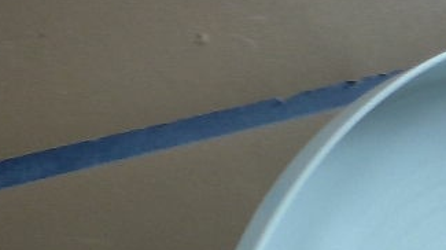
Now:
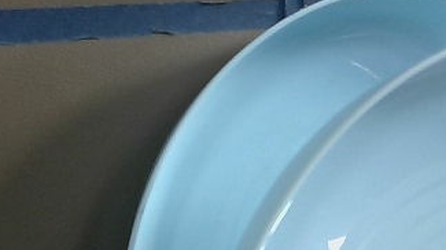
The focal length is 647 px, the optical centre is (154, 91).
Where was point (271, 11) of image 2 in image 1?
out of view
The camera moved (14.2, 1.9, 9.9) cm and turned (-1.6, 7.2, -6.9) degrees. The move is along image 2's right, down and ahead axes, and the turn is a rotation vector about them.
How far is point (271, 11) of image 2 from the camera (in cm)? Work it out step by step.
Match in image 1: out of view, so can't triangulate
Estimated depth ≈ 20.7 cm
